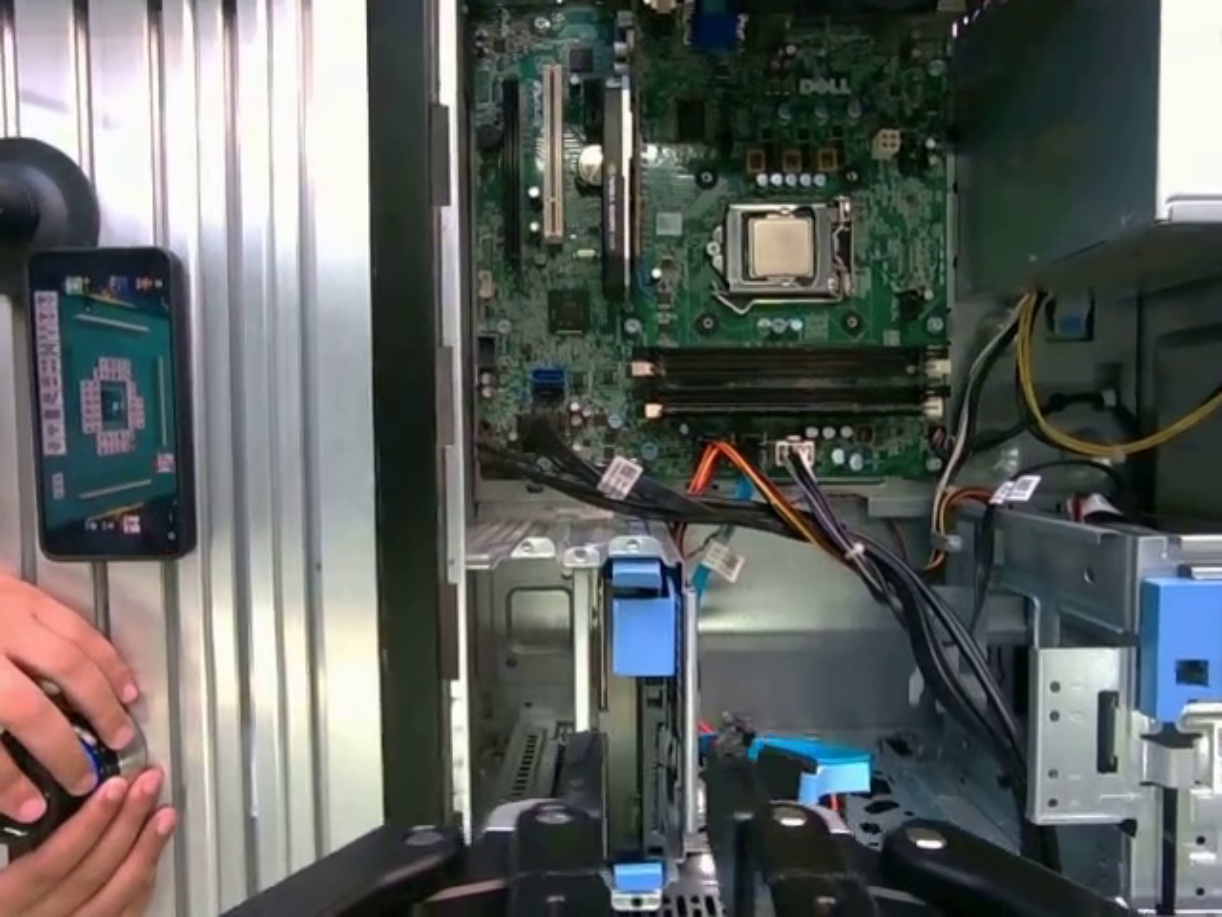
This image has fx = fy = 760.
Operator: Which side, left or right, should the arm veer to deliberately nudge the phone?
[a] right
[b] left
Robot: b
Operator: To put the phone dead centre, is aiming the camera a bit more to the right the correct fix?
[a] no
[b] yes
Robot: a
